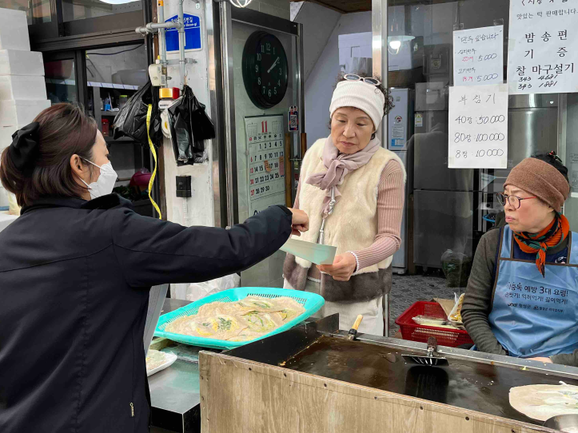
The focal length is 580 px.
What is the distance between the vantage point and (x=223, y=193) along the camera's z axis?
4.06 metres

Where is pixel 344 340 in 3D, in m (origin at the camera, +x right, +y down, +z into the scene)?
(0.17, 0.38, 1.78)

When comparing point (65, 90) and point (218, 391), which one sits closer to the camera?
point (218, 391)

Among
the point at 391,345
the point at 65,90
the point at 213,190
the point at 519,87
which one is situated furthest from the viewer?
the point at 65,90

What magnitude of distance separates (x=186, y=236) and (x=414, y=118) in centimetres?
238

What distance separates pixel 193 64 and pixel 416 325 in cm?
228

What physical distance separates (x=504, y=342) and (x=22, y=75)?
3.96m

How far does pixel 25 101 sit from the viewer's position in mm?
4403

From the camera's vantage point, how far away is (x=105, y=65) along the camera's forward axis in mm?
5122

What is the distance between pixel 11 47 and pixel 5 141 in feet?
2.41

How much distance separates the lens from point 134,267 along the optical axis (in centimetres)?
132

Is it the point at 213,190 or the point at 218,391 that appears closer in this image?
the point at 218,391

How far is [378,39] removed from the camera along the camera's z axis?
3331 mm

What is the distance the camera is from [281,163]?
15.3 feet

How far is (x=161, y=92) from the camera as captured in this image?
383 centimetres

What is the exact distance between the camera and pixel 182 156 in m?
3.89

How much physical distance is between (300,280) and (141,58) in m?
3.92

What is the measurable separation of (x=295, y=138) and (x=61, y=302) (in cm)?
371

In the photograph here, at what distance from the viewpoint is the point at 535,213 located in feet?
7.01

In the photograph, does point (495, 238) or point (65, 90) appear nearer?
point (495, 238)

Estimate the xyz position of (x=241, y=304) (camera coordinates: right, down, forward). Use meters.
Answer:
(-0.17, 0.32, 2.09)

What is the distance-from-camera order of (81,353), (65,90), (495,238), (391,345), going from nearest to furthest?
(81,353) < (391,345) < (495,238) < (65,90)

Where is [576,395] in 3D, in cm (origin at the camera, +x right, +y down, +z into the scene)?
(67, 42, 139)
